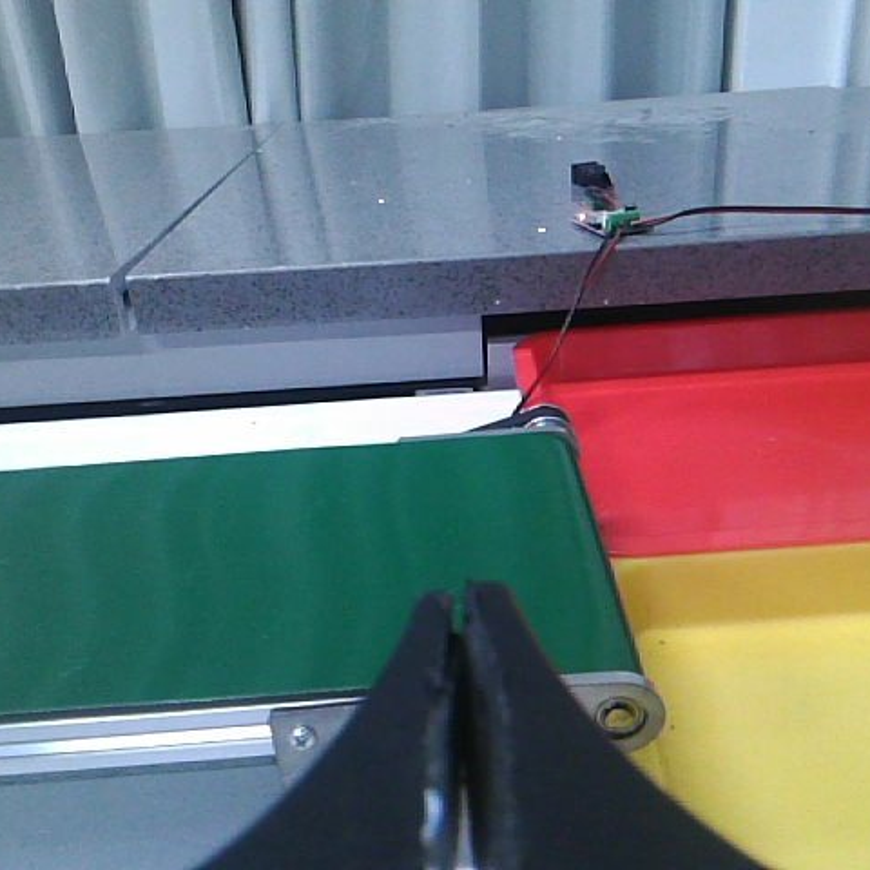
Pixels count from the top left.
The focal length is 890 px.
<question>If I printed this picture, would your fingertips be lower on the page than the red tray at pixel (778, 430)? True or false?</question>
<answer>True.</answer>
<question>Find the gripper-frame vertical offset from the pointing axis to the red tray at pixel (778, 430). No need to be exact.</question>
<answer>12 cm down.</answer>
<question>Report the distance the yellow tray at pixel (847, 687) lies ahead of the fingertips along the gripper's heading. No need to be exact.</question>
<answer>19 cm.</answer>
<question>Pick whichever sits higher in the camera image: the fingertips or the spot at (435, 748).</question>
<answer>The fingertips.</answer>
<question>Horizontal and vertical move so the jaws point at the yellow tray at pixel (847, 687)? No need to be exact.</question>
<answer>15 cm right and 15 cm down.</answer>
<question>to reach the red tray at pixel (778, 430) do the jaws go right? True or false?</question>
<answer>True.</answer>
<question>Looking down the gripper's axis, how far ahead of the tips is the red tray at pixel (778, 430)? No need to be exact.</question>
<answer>39 cm.</answer>
